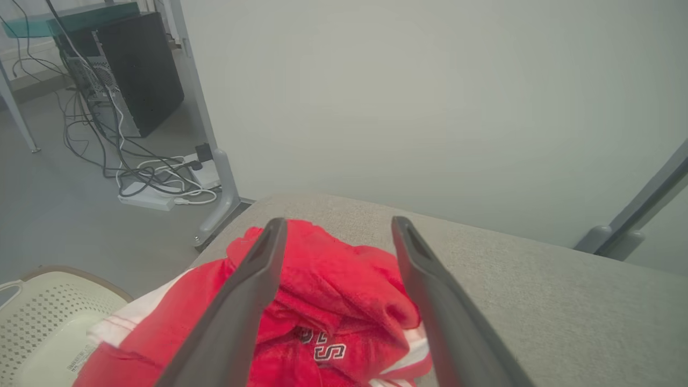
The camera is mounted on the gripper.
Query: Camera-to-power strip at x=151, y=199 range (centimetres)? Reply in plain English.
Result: 92.0 cm.
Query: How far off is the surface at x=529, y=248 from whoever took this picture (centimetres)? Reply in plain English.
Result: Estimated at 33.6 cm.
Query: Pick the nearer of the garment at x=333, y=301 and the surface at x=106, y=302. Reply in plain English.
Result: That would be the garment at x=333, y=301.
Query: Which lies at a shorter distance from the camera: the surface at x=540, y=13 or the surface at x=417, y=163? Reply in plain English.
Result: I'd say the surface at x=540, y=13.
